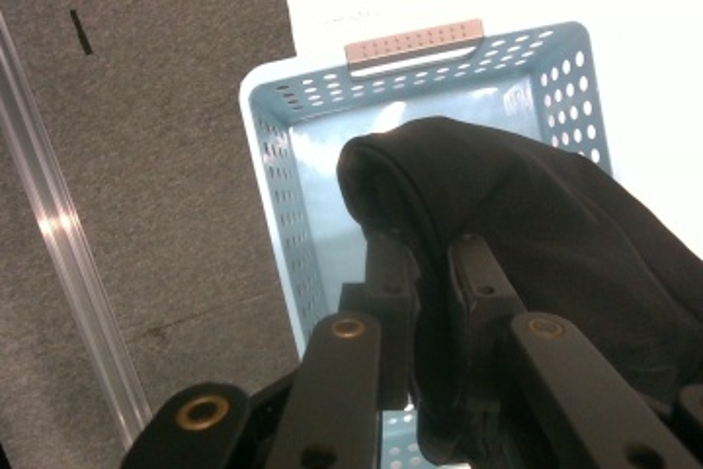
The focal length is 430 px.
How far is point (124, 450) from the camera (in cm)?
100.9
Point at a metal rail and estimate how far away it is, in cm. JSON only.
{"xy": [55, 213], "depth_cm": 93.2}
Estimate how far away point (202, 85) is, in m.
0.937
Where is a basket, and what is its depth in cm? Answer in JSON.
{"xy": [289, 225], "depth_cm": 27.2}
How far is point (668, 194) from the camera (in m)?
0.342
